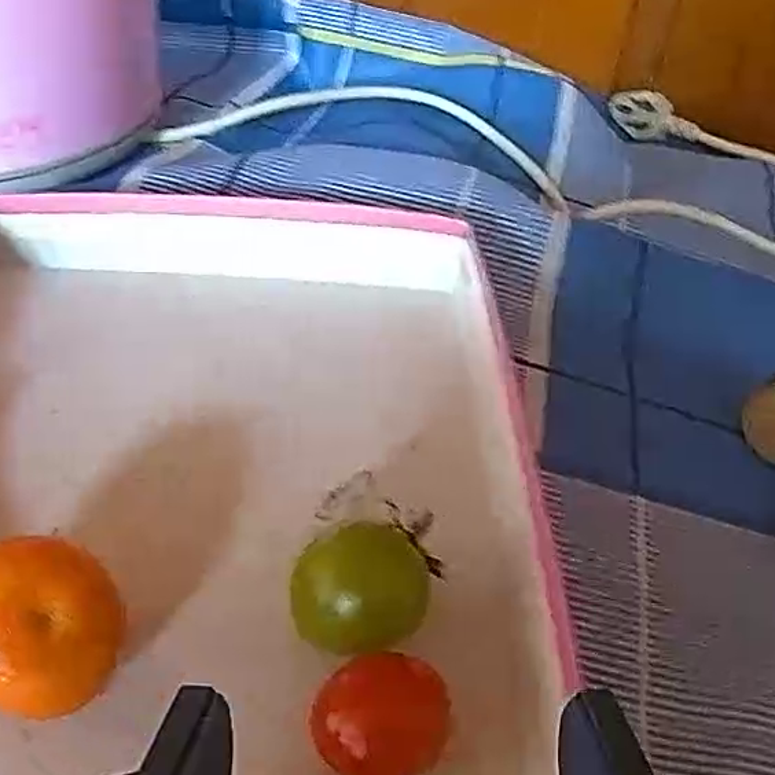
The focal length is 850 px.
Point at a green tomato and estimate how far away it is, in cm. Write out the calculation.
Pixel: (364, 579)
Edges: (290, 588), (429, 588)
Size in pixels = 429 - 290 = 139 px
True size ~ 3.1 cm
Depth = focal length * true size / size in pixels = 850 * 3.1 / 139 = 19.0 cm
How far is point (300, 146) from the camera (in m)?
0.357
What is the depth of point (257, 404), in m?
0.258
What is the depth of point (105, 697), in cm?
18.4
